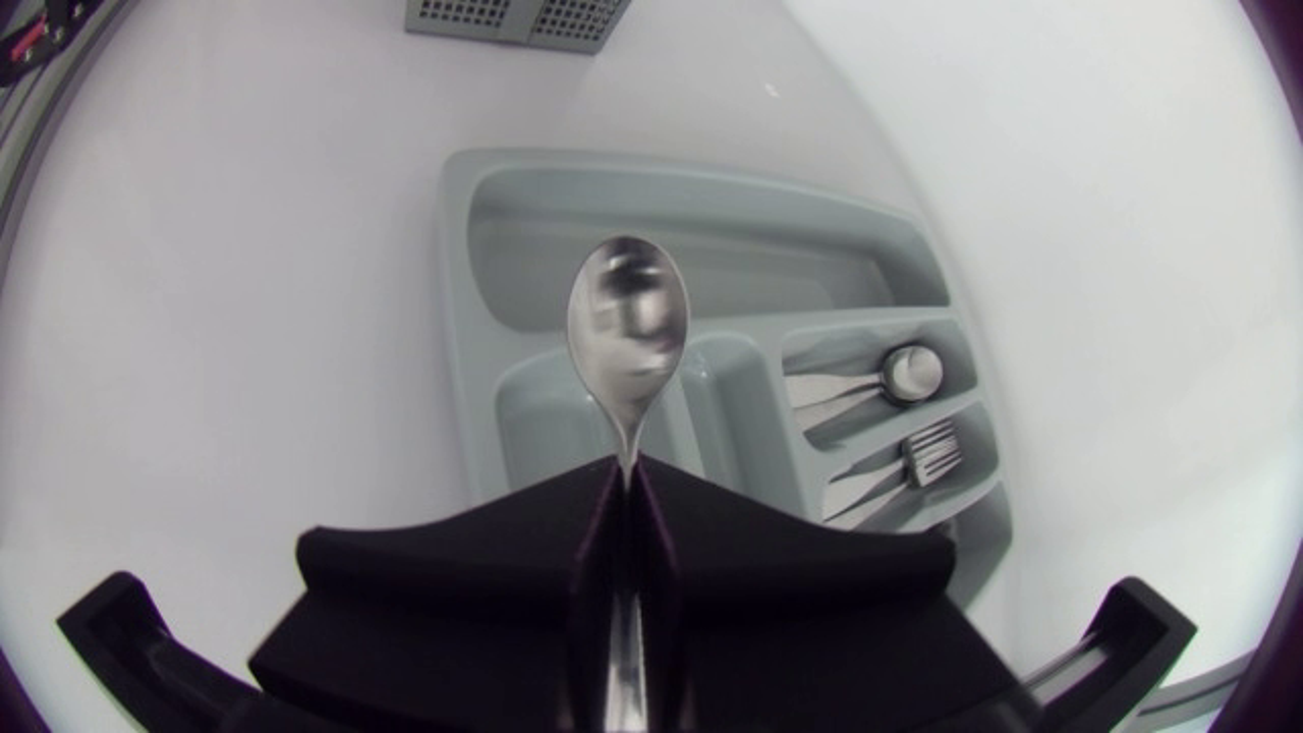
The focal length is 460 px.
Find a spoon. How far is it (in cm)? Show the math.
Location: (626, 318)
Opposite edges: (568, 340), (670, 374)
Span in pixels = √((670 − 568)² + (374 − 340)²) = 108 px
Actual span ≈ 2.3 cm
Distance = focal length × actual span / span in pixels = 460 × 2.3 / 108 = 9.8 cm
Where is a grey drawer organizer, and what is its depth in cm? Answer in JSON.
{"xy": [811, 271], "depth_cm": 30.4}
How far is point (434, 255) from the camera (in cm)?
18.2
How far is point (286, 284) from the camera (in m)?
0.145
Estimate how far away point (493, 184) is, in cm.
17.4
